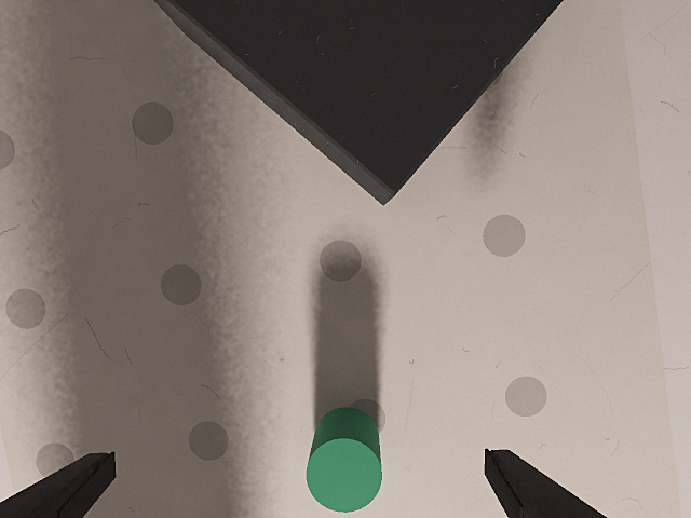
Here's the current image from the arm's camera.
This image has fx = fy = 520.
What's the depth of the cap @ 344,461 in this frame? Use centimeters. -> 15.5 centimeters
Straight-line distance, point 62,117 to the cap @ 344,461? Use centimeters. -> 14.7 centimeters
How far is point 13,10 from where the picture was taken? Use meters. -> 0.176 meters
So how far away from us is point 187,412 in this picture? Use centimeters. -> 18.3 centimeters
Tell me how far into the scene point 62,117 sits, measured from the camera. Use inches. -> 7.0 inches
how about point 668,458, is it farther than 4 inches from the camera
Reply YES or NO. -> YES
